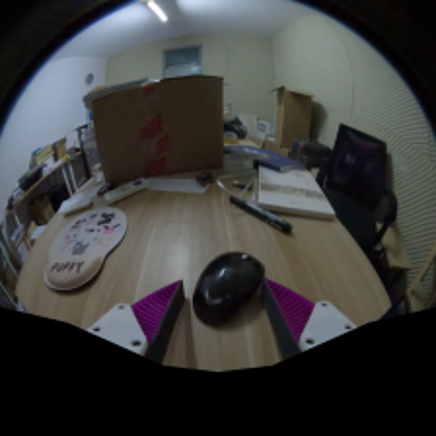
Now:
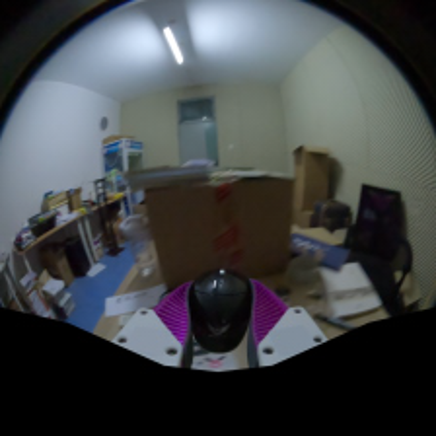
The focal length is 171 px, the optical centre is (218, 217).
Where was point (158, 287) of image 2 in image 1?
[103, 185]
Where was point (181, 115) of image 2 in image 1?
[167, 62]
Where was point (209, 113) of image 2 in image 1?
[195, 59]
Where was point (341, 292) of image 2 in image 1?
[275, 186]
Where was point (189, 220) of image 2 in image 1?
[122, 115]
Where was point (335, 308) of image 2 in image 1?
[261, 196]
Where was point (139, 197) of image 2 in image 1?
hidden
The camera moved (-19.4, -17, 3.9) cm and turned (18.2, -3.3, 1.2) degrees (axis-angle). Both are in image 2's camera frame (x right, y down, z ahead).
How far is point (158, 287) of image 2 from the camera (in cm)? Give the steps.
Same point in image 1: (103, 185)
Lens distortion: too large to triangulate
Estimated depth ≈ 50.7 cm
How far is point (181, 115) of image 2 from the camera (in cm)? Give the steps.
Same point in image 1: (167, 62)
Lens distortion: too large to triangulate
Estimated depth ≈ 338.9 cm
